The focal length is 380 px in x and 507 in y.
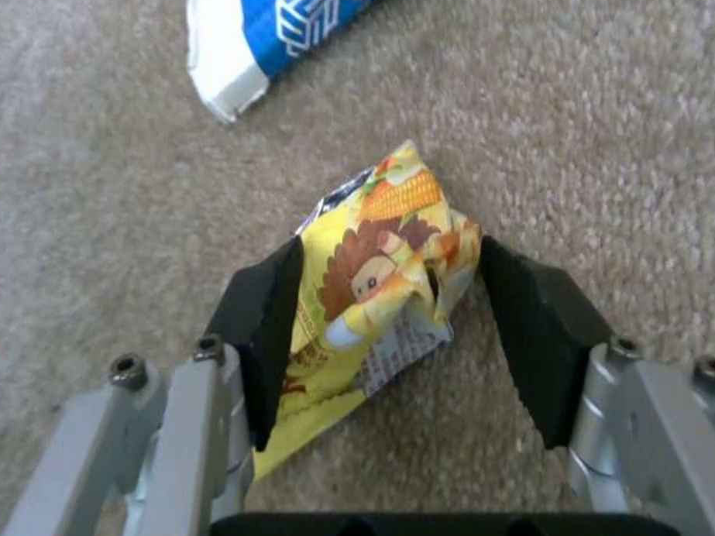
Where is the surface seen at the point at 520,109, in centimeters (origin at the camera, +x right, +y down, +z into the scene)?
(7.7, -5.6, 17.5)

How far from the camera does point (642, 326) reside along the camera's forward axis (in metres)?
0.138

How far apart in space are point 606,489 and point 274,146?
186mm

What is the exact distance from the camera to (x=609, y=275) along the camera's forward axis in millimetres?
146

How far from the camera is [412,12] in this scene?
20.9 centimetres

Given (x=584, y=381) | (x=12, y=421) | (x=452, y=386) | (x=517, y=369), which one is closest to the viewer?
(x=584, y=381)

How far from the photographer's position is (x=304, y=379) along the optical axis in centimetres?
13.6

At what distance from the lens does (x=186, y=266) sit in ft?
0.673

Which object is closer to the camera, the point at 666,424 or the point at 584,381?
the point at 666,424

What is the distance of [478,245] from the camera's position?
13.5 centimetres

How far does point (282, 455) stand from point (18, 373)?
0.180 m

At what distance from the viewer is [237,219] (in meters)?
0.204

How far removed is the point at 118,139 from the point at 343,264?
0.201m

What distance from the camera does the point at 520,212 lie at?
0.162 meters

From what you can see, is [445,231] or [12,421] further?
[12,421]

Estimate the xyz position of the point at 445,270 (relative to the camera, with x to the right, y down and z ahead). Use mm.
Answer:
(31, 1, 132)

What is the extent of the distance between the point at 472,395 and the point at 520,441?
0.069 feet

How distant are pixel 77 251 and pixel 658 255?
30.5 cm

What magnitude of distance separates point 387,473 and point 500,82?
146mm

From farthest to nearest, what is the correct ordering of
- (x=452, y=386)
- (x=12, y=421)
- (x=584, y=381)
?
(x=12, y=421) → (x=452, y=386) → (x=584, y=381)

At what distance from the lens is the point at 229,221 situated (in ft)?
0.675

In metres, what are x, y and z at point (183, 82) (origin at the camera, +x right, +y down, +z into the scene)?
(-0.114, -0.091, 0.245)

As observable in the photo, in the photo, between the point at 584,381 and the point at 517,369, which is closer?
the point at 584,381
